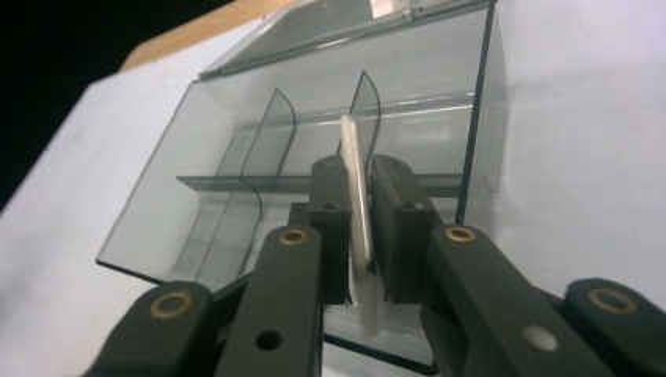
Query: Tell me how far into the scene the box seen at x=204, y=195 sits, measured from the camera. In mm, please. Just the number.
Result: 224
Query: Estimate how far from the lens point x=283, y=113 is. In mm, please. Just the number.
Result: 204
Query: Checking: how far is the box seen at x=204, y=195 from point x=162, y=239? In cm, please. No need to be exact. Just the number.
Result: 4
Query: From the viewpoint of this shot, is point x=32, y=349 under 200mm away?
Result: no
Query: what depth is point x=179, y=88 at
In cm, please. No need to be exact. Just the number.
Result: 35
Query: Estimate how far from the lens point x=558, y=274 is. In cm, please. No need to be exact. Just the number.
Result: 11
